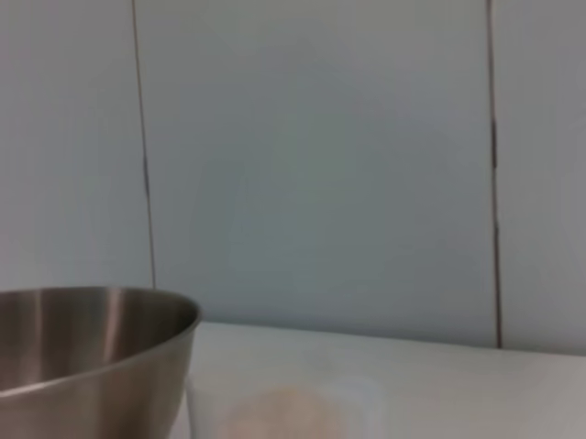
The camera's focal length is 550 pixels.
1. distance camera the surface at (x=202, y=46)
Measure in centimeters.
64.1 centimeters
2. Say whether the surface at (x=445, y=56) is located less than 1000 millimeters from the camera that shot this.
yes
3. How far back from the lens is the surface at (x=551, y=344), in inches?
20.1 inches
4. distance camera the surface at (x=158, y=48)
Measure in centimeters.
66.6 centimeters
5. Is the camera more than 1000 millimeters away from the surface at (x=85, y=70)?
no
